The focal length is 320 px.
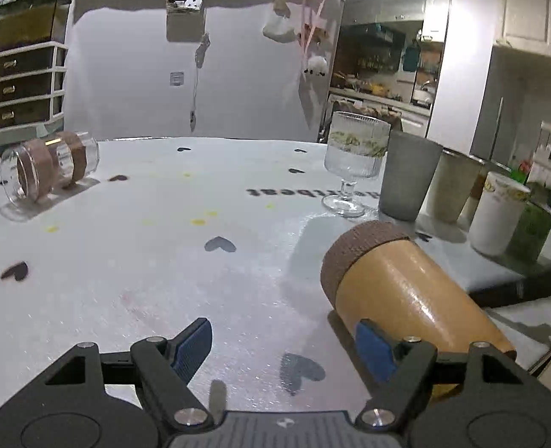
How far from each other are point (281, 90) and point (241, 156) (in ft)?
2.742

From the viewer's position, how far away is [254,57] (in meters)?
1.185

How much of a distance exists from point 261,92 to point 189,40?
380 millimetres

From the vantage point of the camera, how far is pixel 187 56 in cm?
110.3

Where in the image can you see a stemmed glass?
(353,161)

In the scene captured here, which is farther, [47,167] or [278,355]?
[47,167]

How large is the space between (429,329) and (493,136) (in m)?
2.200

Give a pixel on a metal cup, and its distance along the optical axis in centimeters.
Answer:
(453, 185), 40.8 centimeters

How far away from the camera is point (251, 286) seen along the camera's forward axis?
239 millimetres

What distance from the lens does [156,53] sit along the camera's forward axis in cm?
105.2

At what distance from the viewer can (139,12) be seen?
94.1 cm

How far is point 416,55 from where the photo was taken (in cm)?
256.3

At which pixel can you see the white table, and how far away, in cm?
[200, 263], 25.8 cm

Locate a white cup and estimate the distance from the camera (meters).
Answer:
(498, 212), 0.321 meters

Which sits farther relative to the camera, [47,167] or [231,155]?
[231,155]

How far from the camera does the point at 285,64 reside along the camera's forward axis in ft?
4.055

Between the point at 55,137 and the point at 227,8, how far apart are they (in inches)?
41.17

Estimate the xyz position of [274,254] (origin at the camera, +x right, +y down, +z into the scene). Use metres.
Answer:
(-0.001, 0.028, 0.287)

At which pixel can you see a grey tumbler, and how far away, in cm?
[408,174], 38.4 cm

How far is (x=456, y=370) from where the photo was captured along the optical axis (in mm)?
80

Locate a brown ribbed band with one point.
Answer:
(354,253)

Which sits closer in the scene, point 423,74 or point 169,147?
point 169,147

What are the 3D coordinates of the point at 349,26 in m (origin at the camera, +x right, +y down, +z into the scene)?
(0.785, -2.181, 2.935)
